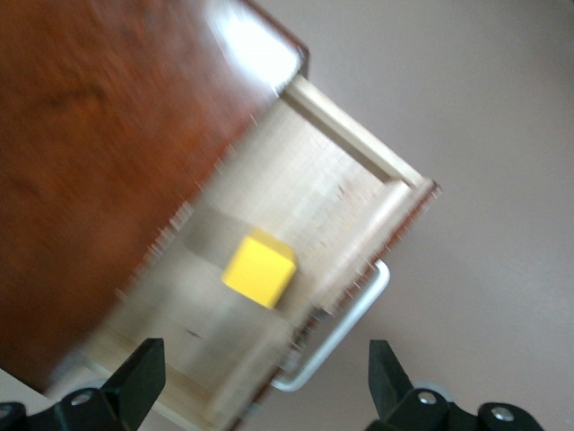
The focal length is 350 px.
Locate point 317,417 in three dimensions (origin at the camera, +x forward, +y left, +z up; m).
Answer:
(0.507, -0.040, -0.291)

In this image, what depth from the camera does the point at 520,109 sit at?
439 mm

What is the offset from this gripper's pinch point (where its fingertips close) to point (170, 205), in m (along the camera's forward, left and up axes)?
(0.092, 0.078, 0.073)

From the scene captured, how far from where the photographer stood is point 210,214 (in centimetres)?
34.5

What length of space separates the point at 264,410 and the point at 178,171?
406mm

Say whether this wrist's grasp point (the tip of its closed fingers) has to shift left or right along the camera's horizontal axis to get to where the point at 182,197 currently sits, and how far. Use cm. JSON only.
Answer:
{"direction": "left", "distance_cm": 6.9}

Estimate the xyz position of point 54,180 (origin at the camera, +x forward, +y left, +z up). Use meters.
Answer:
(0.256, 0.175, 0.029)

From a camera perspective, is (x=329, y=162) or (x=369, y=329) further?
(x=369, y=329)

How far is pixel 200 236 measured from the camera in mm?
349

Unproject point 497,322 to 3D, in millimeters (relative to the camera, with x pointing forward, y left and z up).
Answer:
(481, -289, -144)

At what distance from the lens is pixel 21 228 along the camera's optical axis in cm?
26.2

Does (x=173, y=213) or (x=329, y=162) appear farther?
(x=329, y=162)

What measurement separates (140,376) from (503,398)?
1.824ft

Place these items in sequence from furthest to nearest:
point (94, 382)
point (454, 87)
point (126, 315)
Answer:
point (94, 382) > point (454, 87) > point (126, 315)

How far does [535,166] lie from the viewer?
0.449 metres

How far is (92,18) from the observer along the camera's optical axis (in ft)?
0.782

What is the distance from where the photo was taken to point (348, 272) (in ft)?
0.985

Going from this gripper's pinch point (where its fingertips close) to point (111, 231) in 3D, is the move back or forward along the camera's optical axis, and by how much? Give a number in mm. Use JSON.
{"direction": "forward", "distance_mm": 96}

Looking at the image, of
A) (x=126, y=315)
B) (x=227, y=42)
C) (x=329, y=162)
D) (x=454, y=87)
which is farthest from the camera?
(x=454, y=87)

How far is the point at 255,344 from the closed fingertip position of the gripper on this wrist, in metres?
0.210

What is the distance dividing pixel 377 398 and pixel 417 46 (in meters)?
0.429

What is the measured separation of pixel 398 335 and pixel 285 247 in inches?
10.05

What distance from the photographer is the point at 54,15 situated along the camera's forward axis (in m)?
0.239

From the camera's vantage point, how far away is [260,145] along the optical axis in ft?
1.092

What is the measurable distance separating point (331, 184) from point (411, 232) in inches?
7.17

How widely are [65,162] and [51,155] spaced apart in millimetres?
11
